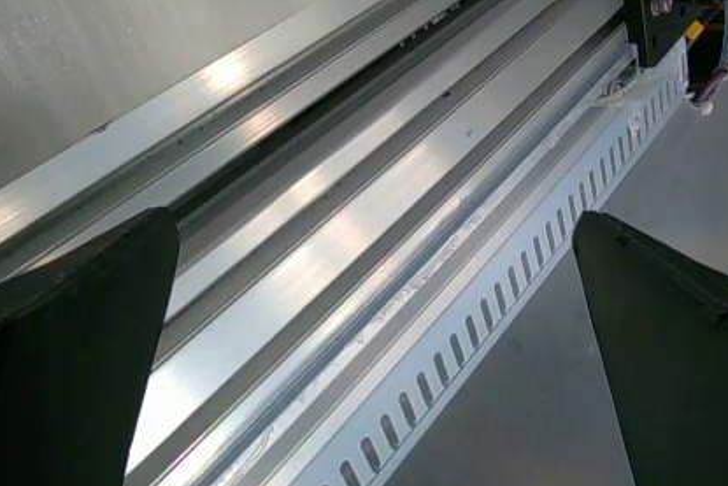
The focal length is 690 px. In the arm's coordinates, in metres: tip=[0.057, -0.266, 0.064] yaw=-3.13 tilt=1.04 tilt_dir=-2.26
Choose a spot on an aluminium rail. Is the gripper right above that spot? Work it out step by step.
Aluminium rail: at (404, 155)
Spot straight below the gripper: (201, 183)
Gap right in the image ≈ 0.075 m
Gap up in the image ≈ 0.002 m
Image right, in the arm's axes = (cos(yaw), sin(yaw)) = (cos(-3.13), sin(-3.13)) = (-1.000, -0.012)
Image up, in the arm's axes = (-sin(yaw), cos(yaw)) = (0.012, -1.000)
Move = gap right * image right + gap up * image up = 0.075 * (-1.000, -0.012) + 0.002 * (0.012, -1.000) = (-0.075, -0.003) m
New position = tip + move = (0.057, -0.266) + (-0.075, -0.003) = (-0.018, -0.269) m
Distance to move = sqrt((-0.075)^2 + (-0.003)^2) = 0.075 m
Lined up (within 0.02 m)? 0.075 >= 0.02, so no
